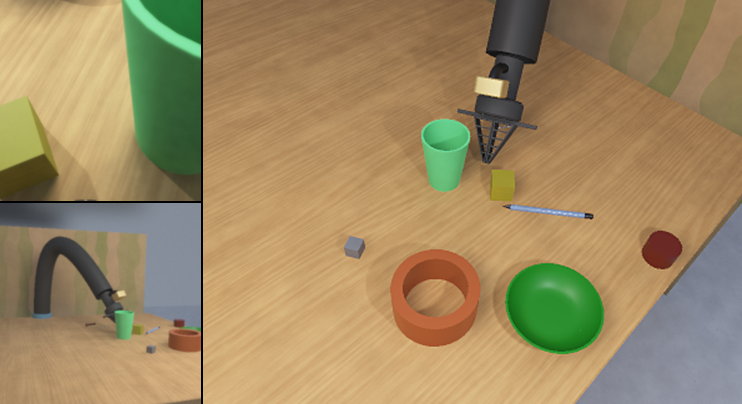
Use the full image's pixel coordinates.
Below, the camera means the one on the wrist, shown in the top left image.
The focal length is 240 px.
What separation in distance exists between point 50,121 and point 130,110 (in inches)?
1.94

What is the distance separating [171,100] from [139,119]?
3.7 cm

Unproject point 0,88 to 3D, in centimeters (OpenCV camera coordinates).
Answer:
(-6.9, -0.8, 16.3)

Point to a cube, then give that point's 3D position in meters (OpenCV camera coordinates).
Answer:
(7, 149), at (-0.041, 0.021, 0.103)

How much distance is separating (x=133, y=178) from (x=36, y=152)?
0.05 m

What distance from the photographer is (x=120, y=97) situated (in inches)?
6.06

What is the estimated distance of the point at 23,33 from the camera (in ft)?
0.63

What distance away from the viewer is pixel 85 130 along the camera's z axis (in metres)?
0.14

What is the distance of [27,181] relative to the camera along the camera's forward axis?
0.388 ft

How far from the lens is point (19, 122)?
0.11 metres

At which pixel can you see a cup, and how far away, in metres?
(193,80), 0.055 metres

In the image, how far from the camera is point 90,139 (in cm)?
13.9

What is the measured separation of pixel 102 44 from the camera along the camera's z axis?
0.590 ft

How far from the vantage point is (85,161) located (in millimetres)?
132

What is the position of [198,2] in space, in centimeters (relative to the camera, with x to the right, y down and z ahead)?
(3.9, -4.0, 10.1)

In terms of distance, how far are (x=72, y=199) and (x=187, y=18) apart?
10.1 centimetres
